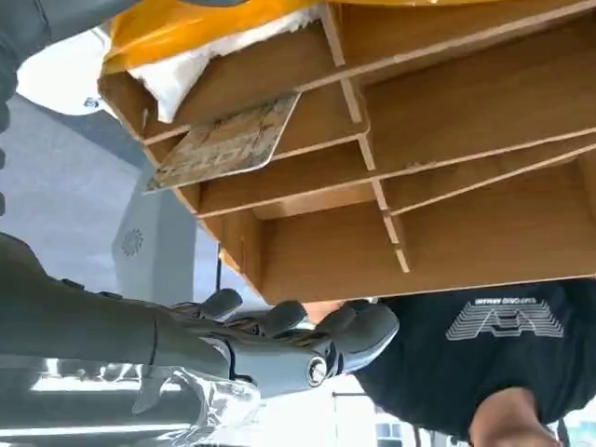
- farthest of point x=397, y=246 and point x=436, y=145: point x=397, y=246
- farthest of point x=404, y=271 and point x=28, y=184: point x=28, y=184
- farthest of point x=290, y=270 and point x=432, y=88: point x=290, y=270
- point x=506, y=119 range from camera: 17.0 cm
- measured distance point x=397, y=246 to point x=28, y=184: 227.7 cm
